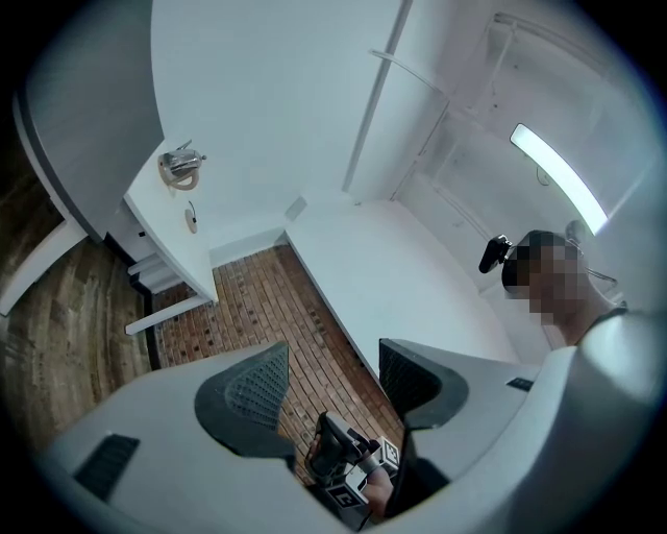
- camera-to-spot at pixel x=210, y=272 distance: 0.88 metres
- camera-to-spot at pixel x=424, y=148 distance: 1.48 metres
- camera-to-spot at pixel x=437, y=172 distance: 1.60 metres
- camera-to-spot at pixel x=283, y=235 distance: 1.40 metres
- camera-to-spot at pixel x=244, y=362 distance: 0.06 metres
